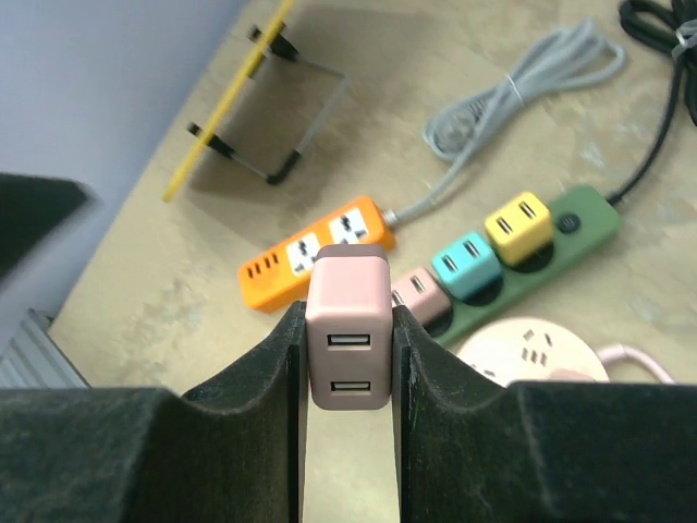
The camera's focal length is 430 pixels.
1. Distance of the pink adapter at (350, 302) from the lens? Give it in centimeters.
12.4 centimeters
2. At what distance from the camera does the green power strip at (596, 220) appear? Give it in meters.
0.312 meters
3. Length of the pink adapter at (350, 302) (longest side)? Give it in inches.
2.2 inches
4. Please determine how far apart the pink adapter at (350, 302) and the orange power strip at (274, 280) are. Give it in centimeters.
30.3 centimeters
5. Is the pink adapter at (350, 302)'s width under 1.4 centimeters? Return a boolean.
false
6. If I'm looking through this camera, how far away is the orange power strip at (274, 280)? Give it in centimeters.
41.7 centimeters
